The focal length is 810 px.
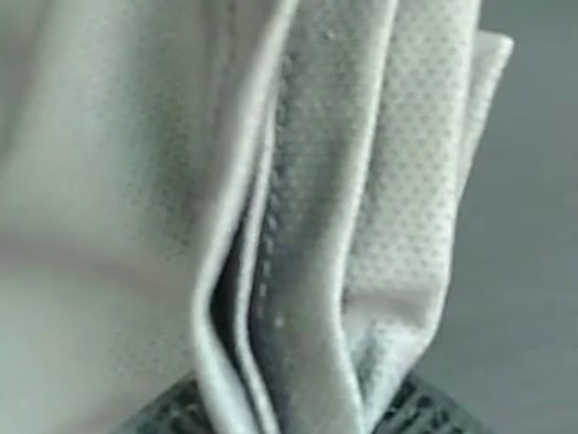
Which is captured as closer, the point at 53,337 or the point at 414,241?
the point at 414,241

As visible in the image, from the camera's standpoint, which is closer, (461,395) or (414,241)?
(414,241)

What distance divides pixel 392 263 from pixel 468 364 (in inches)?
2.29

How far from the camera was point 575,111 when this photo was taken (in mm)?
168

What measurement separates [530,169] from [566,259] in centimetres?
2.1

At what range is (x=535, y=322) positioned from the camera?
167 millimetres

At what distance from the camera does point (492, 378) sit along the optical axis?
0.544ft

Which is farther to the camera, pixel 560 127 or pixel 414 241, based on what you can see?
pixel 560 127

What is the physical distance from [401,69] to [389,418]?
50 millimetres

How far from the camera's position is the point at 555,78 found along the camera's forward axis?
16.8cm

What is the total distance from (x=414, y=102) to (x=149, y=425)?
0.058 metres

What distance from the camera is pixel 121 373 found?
142mm

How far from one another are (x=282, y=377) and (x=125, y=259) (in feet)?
0.129

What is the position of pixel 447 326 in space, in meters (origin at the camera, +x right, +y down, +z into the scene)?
(0.032, 0.022, 0.165)

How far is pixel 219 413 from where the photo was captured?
0.107 metres

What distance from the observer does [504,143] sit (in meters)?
0.167

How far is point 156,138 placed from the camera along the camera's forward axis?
141 millimetres

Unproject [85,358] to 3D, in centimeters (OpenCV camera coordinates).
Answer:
(-3.5, 2.4, 14.3)

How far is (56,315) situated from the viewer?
0.476ft

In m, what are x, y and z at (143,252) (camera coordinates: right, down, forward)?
(-0.025, 0.006, 0.141)

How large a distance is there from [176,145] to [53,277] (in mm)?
32
